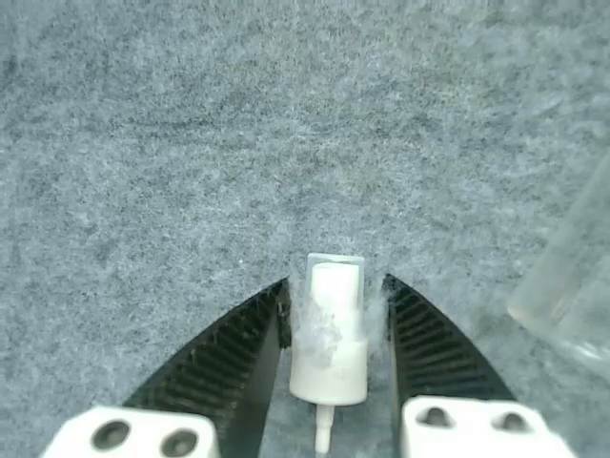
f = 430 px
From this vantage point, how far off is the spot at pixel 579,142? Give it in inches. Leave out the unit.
5
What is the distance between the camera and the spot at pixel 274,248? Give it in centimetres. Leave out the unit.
14
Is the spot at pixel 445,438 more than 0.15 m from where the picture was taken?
No
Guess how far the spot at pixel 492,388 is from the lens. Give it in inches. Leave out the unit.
3
